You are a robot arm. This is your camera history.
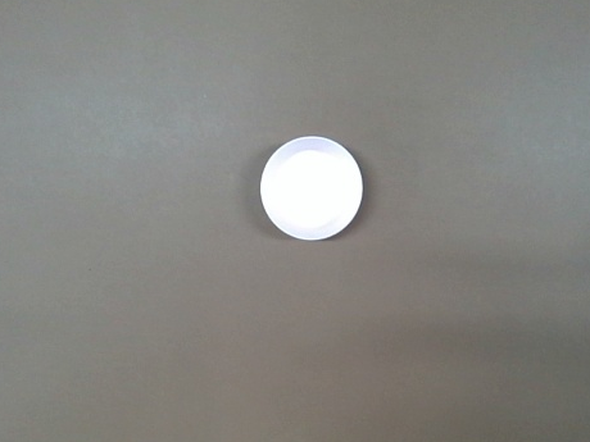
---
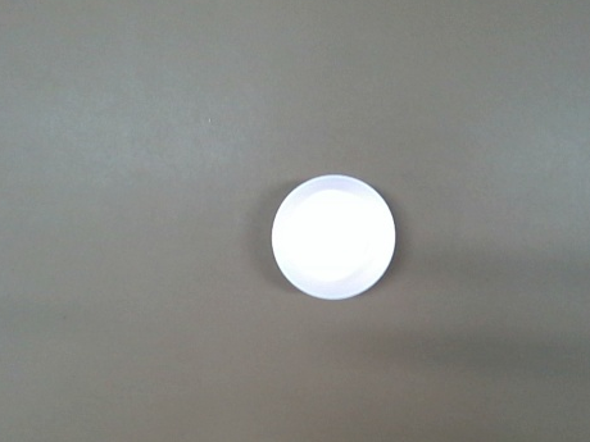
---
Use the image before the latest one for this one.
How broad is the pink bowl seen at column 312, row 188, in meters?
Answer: 0.13 m.
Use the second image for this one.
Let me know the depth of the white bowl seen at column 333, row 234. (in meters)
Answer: 0.52 m.
